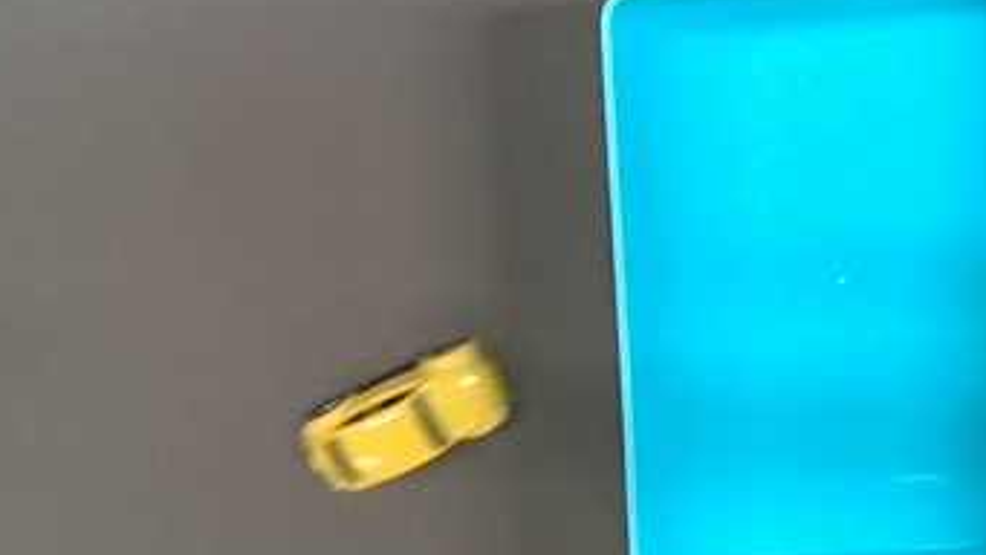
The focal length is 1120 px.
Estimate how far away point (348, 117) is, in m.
0.557
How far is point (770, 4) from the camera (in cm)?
53.3
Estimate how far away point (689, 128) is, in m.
0.548
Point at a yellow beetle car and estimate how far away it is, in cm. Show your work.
Location: (443, 400)
Endpoints: (309, 464), (502, 371)
Span in pixels = √((502 - 309)² + (464 - 371)²) = 214 px
Actual span ≈ 11.0 cm
Depth = focal length · actual span / span in pixels = 1120 · 11.0 / 214 = 57.6 cm
